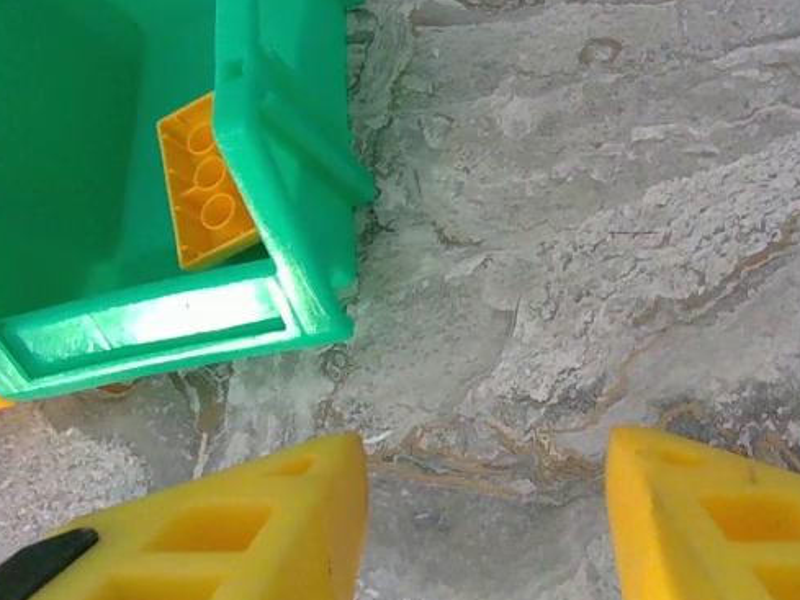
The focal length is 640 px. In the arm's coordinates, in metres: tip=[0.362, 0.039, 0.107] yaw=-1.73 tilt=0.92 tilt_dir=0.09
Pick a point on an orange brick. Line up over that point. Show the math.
Orange brick: at (208, 187)
Where the gripper would land: (591, 484)
Gap right in the image ≈ -0.120 m
Gap up in the image ≈ 0.098 m
Image right, in the arm's axes = (cos(yaw), sin(yaw)) = (cos(-1.73), sin(-1.73)) = (-0.159, -0.987)
Image up, in the arm's axes = (-sin(yaw), cos(yaw)) = (0.987, -0.159)
Move = gap right × image right + gap up × image up = -0.120 × (-0.159, -0.987) + 0.098 × (0.987, -0.159) = (0.116, 0.103) m
New position = tip + move = (0.362, 0.039) + (0.116, 0.103) = (0.478, 0.142) m
Length of the move = √(0.116² + 0.103²) = 0.155 m
Lined up already (within 0.02 m)? 0.155 ≥ 0.02, so no
